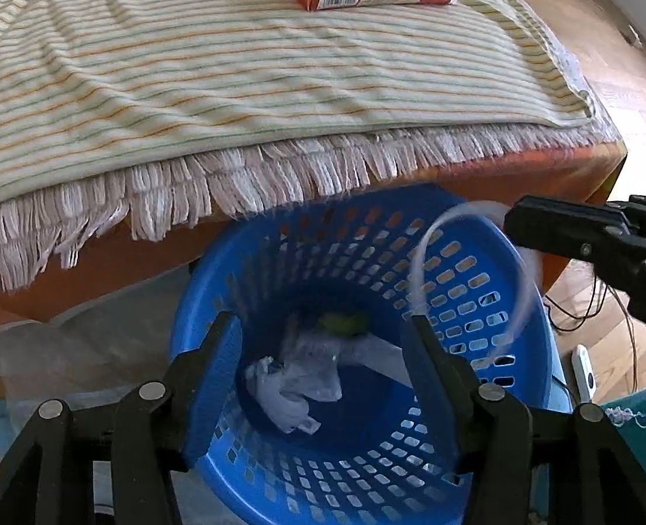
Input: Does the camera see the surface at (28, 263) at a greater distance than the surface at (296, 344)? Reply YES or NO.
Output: NO
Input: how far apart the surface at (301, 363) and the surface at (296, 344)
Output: About 2.1 centimeters
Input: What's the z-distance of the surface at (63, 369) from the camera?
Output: About 36.5 centimeters
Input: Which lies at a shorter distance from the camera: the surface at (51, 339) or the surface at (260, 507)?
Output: The surface at (260, 507)
